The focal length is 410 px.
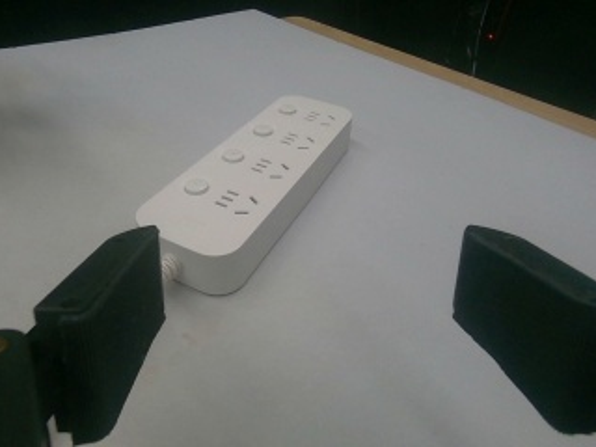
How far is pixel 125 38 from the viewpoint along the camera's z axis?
0.546 m

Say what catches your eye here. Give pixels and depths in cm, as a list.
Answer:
- power strip (252,187): 25.2 cm

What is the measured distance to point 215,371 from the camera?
0.190m

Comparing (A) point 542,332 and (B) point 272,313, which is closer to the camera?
(A) point 542,332

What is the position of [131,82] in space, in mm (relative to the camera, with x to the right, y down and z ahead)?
(-184, -156, 432)

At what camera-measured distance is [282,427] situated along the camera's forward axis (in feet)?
0.573

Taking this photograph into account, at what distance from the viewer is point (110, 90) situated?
1.357 feet

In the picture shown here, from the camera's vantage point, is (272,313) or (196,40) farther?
(196,40)

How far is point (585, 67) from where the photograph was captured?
6.894 ft

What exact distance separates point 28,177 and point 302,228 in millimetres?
208

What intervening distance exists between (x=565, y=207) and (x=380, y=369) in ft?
0.729

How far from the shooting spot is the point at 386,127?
1.319 feet

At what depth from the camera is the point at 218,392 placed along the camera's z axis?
183 mm

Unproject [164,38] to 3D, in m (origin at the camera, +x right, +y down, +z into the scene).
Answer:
(-0.189, -0.263, 0.559)

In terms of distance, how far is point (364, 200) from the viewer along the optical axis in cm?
30.8

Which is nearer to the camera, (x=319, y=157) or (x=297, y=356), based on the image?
(x=297, y=356)

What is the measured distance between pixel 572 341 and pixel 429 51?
7.268ft

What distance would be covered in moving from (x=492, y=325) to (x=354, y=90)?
1.361ft
